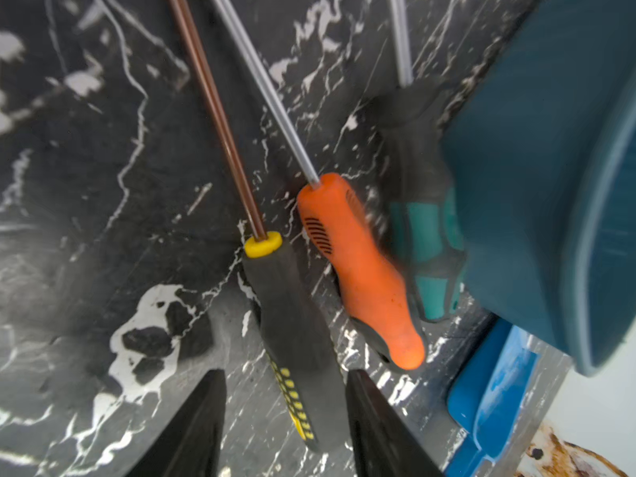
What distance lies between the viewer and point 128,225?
0.249ft

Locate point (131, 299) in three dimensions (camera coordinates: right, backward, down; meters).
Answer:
(-0.062, -0.082, 0.019)

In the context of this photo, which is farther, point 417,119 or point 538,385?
point 538,385

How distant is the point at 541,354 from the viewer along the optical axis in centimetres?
34.8

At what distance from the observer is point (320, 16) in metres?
0.09

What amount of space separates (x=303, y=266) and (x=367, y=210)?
0.04 meters

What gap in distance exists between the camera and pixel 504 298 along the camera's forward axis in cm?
14.4

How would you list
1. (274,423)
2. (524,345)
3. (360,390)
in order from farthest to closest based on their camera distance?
(524,345), (274,423), (360,390)

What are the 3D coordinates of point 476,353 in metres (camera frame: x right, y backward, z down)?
(0.126, -0.234, 0.087)

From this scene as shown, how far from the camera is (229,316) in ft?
0.34

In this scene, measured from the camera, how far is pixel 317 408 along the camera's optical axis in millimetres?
107

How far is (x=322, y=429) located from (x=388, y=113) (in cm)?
12.0

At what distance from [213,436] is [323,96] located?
113 mm

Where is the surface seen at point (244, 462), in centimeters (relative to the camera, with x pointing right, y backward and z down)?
(-3.7, -13.0, 10.3)

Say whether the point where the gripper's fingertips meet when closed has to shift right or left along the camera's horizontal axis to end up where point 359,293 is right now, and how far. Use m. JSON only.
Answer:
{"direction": "right", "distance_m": 0.027}

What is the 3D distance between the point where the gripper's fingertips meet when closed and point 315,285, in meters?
0.04

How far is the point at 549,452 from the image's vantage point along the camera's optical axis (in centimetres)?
46.6

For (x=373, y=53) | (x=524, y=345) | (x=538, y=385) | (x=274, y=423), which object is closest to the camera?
(x=373, y=53)

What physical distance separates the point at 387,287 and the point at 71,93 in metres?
0.12

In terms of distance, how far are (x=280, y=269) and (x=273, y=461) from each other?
111 millimetres

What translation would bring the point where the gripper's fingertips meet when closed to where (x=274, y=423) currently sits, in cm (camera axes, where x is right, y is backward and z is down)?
(-1.2, -3.8, 3.8)

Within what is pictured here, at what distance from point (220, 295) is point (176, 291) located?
0.02 metres

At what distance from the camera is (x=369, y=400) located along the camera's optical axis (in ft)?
0.27

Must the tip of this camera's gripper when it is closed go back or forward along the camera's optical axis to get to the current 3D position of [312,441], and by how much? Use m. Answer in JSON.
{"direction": "forward", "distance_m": 0.017}

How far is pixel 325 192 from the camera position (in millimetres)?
93

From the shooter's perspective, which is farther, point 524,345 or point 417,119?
point 524,345

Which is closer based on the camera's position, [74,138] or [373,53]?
[74,138]
